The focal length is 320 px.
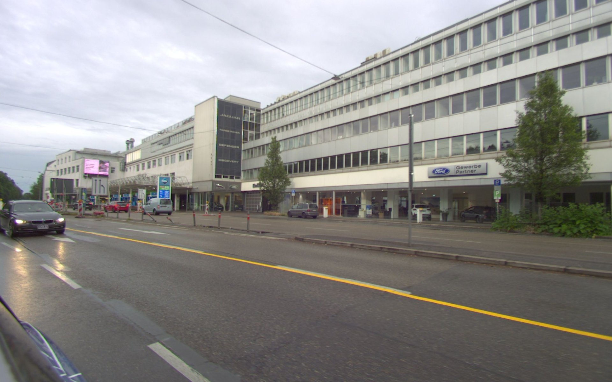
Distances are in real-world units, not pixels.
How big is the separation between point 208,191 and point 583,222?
47704 millimetres

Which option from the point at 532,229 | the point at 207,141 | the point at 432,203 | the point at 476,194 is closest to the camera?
the point at 532,229

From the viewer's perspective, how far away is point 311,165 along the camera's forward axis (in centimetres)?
4449

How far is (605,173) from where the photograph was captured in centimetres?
1920

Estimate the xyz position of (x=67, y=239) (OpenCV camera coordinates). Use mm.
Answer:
(-8984, 1852, 12210)

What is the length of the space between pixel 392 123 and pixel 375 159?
20.2 feet

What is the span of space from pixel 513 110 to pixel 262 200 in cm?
3668

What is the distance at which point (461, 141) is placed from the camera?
2798 cm

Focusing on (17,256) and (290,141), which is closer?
(17,256)

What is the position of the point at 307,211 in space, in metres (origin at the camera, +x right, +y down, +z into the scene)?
(0.72, 2.38, 35.50)

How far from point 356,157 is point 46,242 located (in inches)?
1225

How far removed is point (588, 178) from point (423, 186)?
1177 centimetres

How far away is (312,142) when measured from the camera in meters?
42.1

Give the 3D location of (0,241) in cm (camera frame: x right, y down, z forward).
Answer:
(-1131, 187, 1194)

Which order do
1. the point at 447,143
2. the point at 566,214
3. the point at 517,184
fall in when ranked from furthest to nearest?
the point at 447,143 → the point at 517,184 → the point at 566,214

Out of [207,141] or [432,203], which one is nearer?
[432,203]

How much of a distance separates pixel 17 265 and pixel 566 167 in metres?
27.4

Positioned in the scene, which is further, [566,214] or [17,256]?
[566,214]

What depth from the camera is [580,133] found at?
60.2 ft

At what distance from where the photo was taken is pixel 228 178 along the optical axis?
2160 inches

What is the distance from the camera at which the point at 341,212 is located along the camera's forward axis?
37.9 metres

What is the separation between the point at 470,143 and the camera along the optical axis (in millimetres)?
27985

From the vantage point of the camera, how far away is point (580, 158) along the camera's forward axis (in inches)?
692
